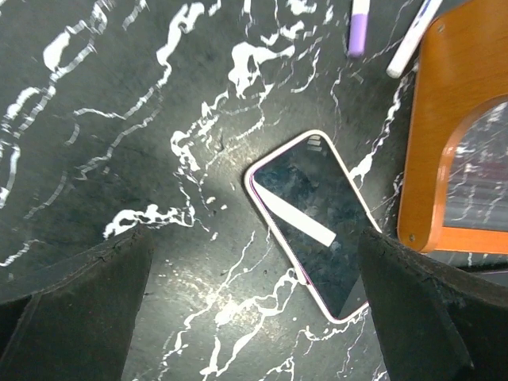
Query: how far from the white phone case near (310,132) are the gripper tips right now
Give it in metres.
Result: 0.137
